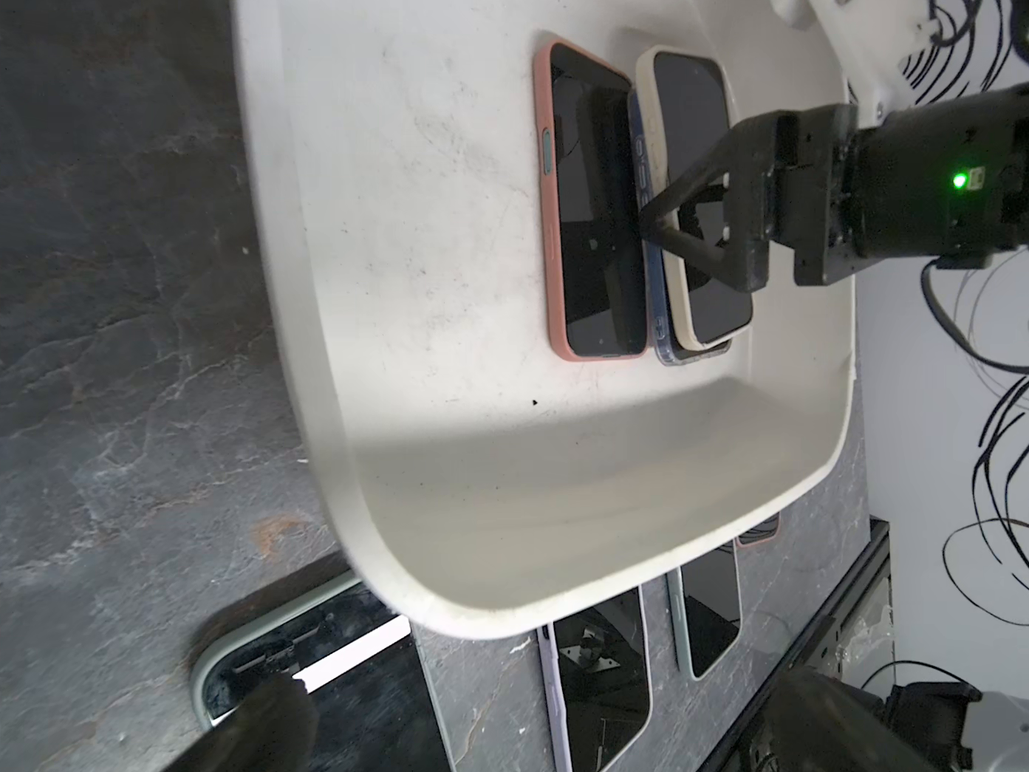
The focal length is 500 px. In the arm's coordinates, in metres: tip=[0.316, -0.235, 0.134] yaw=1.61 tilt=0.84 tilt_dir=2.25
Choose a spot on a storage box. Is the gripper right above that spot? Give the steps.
Storage box: pixel (419, 308)
Where the gripper would land: (424, 618)
Error right in the image ~ 0.040 m
Error up in the image ~ 0.091 m
Image right, in the arm's axes = (cos(yaw), sin(yaw)) = (cos(1.61), sin(1.61)) = (-0.039, 0.999)
Image up, in the arm's axes = (-sin(yaw), cos(yaw)) = (-0.999, -0.039)
Move = error right * image right + error up * image up = 0.040 * (-0.039, 0.999) + 0.091 * (-0.999, -0.039) = (-0.092, 0.036) m
Goal = tip + move = (0.316, -0.235) + (-0.092, 0.036) = (0.224, -0.199) m
Distance to move = sqrt((-0.092)**2 + 0.036**2) = 0.099 m
Lined up (within 0.02 m)? 0.099 >= 0.02, so no
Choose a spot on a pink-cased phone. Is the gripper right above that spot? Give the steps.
Pink-cased phone: pixel (590, 217)
Where the gripper would land: (424, 618)
Error right in the image ~ 0.134 m
Error up in the image ~ 0.145 m
Image right, in the arm's axes = (cos(yaw), sin(yaw)) = (cos(1.61), sin(1.61)) = (-0.039, 0.999)
Image up, in the arm's axes = (-sin(yaw), cos(yaw)) = (-0.999, -0.039)
Move = error right * image right + error up * image up = 0.134 * (-0.039, 0.999) + 0.145 * (-0.999, -0.039) = (-0.150, 0.128) m
Goal = tip + move = (0.316, -0.235) + (-0.150, 0.128) = (0.166, -0.107) m
Distance to move = sqrt((-0.150)**2 + 0.128**2) = 0.197 m
Lined up (within 0.02 m)? 0.197 >= 0.02, so no
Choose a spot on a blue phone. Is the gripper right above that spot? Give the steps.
Blue phone: pixel (658, 316)
Where the gripper would land: (424, 618)
Error right in the image ~ 0.189 m
Error up in the image ~ 0.102 m
Image right, in the arm's axes = (cos(yaw), sin(yaw)) = (cos(1.61), sin(1.61)) = (-0.039, 0.999)
Image up, in the arm's axes = (-sin(yaw), cos(yaw)) = (-0.999, -0.039)
Move = error right * image right + error up * image up = 0.189 * (-0.039, 0.999) + 0.102 * (-0.999, -0.039) = (-0.109, 0.185) m
Goal = tip + move = (0.316, -0.235) + (-0.109, 0.185) = (0.207, -0.050) m
Distance to move = sqrt((-0.109)**2 + 0.185**2) = 0.215 m
Lined up (within 0.02 m)? 0.215 >= 0.02, so no
